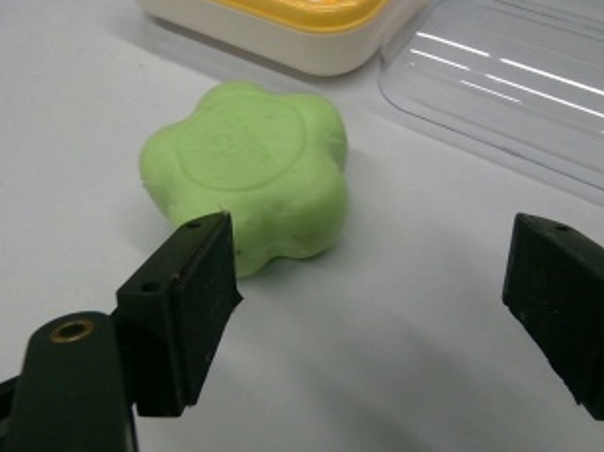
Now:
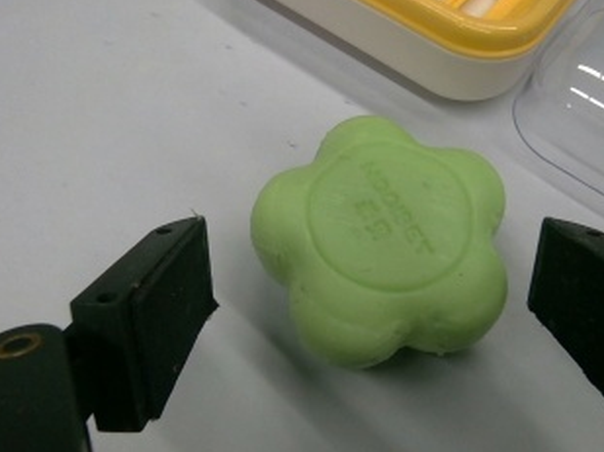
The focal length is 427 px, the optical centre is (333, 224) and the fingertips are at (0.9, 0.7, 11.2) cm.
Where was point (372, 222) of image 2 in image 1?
[226, 147]
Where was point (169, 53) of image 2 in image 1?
[92, 77]
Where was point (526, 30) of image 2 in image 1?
[362, 4]
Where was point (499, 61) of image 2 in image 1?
[345, 33]
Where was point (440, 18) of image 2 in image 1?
[290, 7]
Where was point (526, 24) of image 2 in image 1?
[358, 0]
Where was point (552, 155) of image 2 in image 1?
[409, 106]
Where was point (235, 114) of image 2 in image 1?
[147, 114]
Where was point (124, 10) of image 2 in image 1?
[53, 50]
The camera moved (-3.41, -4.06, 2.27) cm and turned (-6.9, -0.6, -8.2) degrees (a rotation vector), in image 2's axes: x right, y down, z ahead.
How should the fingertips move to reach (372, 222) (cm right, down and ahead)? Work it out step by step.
In image 1: (226, 147)
Lens distortion: small
Corrected for the turn = (226, 147) rotated by (6.9, 0.6, 8.2) degrees = (244, 78)
Shift in y = 78 − 222 = -144 px
Pixels from centre = 78 − 224 = -146 px
Depth = (focal length × move down − pixels from centre × move ahead) / shift = (427 × (-4.06) − (-146) × 2.27) / (-144) = (-1733.62 − (-331.42)) / (-144) = -1402.2 / (-144) = 9.7 cm
Right of the camera = (x − centre x) × depth / focal length = (372 − 333) × 9.7 / 427 = 0.9 cm
Down from the camera = (y − centre y) × depth / focal length = (222 − 224) × 9.7 / 427 = 0.0 cm
From the fingertips = (right, down, depth) − fingertips = (0.9, 0.0, 9.7) − (0.9, 0.7, 11.2) = (0.0, -0.7, -1.5) cm
Would the fingertips close on that exact spot? maybe
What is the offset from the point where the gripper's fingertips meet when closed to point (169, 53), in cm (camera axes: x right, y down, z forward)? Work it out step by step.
In image 1: (92, 77)
Lens distortion: small
Corrected for the turn = (92, 77) rotated by (6.9, 0.6, 8.2) degrees = (113, -17)
Shift in y = -17 − 53 = -70 px
Pixels from centre = -17 − 224 = -241 px
Depth = (focal length × move down − pixels from centre × move ahead) / shift = (427 × (-4.06) − (-241) × 2.27) / (-70) = (-1733.62 − (-547.07)) / (-70) = -1186.55 / (-70) = 17.0 cm
Right of the camera = (x − centre x) × depth / focal length = (169 − 333) × 17.0 / 427 = -6.5 cm
Down from the camera = (y − centre y) × depth / focal length = (53 − 224) × 17.0 / 427 = -6.8 cm
From the fingertips = (right, down, depth) − fingertips = (-6.5, -6.8, 17.0) − (0.9, 0.7, 11.2) = (-7.4, -7.5, 5.8) cm
Would the fingertips close on that exact spot? no
